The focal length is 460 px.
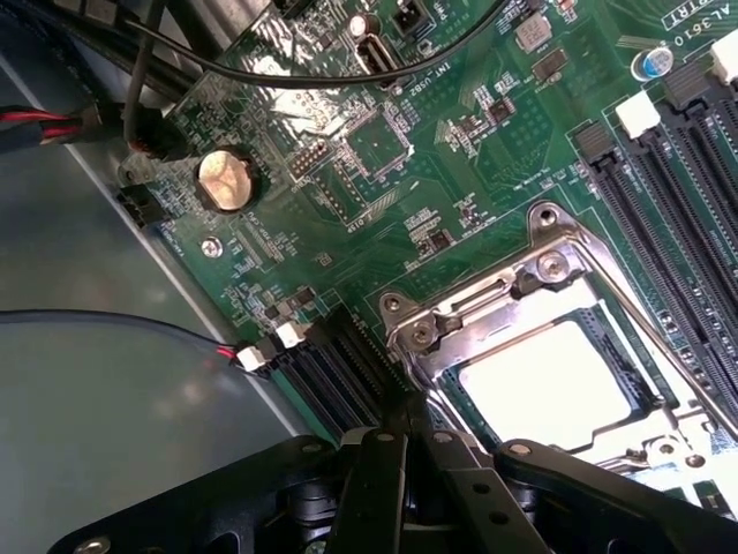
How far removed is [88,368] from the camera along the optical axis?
0.429 feet

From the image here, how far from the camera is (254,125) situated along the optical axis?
14.7cm

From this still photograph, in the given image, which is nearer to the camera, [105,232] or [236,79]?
[236,79]

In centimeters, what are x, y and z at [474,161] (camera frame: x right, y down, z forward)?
(3.1, -3.5, 13.2)

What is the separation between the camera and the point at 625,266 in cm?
12.9

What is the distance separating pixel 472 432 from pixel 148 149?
142 mm

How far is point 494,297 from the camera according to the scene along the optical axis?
138mm

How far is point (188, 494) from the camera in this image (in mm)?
86

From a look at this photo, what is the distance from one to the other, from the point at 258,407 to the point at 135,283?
0.065m

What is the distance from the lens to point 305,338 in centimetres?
15.3

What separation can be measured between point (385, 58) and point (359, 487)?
0.102 meters

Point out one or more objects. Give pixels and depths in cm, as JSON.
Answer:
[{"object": "glossy metal cpu", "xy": [543, 388], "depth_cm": 14.4}, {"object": "matt green circuit board", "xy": [381, 150], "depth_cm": 13.9}]

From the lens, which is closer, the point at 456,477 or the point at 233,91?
the point at 456,477

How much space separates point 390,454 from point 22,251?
120 millimetres

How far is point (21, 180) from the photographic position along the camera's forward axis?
0.141 m

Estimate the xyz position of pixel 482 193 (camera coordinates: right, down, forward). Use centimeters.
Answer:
(3.4, -2.6, 13.5)

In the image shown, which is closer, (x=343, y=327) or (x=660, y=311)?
(x=660, y=311)

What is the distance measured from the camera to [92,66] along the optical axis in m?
0.173
